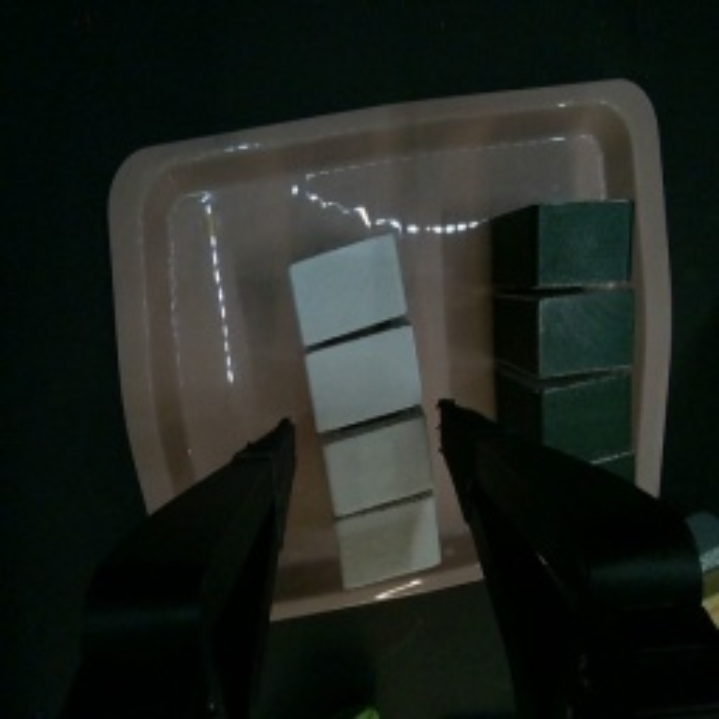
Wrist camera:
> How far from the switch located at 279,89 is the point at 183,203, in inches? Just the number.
Can't see any switch.
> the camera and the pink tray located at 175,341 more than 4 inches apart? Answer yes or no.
Yes.
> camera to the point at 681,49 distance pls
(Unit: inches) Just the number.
6.7
